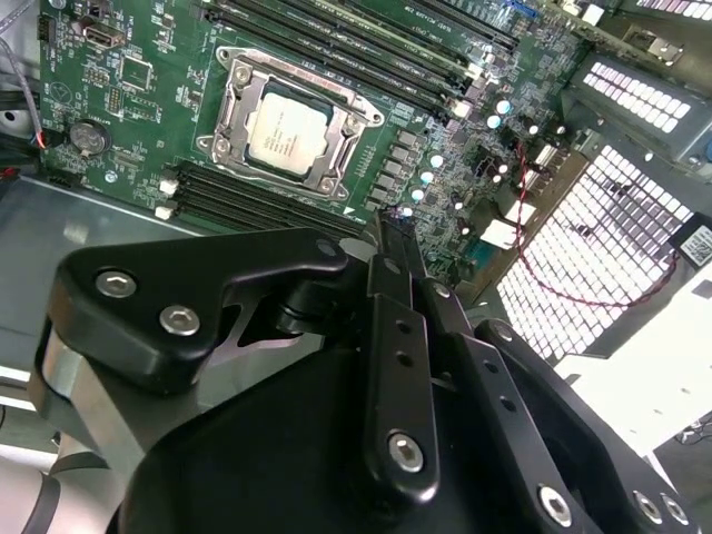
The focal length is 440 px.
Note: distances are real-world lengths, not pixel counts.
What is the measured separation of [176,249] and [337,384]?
0.042 metres

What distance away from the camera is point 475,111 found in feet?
0.876

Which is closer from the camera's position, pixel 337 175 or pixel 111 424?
pixel 111 424

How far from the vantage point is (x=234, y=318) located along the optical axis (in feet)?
0.319

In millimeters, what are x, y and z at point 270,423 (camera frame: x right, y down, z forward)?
(-13, 25, 69)

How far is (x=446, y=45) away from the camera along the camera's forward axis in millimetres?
244

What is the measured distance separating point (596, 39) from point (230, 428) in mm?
228

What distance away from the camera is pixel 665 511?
7.6cm

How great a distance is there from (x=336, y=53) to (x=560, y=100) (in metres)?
0.137

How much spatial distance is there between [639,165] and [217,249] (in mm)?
214

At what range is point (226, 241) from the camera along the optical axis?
9.8cm

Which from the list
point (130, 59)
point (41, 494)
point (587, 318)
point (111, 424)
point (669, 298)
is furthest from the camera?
point (41, 494)

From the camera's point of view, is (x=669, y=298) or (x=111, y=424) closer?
(x=111, y=424)

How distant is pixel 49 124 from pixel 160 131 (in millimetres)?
68

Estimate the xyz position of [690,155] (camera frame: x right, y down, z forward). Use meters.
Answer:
(0.131, -0.043, 0.170)

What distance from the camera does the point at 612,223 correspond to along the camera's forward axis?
22.0 centimetres

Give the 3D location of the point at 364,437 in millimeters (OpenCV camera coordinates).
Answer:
(1, 25, 64)

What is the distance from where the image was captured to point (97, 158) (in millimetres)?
283

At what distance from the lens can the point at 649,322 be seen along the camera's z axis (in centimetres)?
16.8

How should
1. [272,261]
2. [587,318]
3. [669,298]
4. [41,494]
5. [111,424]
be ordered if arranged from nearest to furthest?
[111,424], [272,261], [669,298], [587,318], [41,494]

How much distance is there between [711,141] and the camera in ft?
0.546

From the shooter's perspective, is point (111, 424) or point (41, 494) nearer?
point (111, 424)

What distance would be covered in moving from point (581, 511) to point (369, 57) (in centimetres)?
23.9
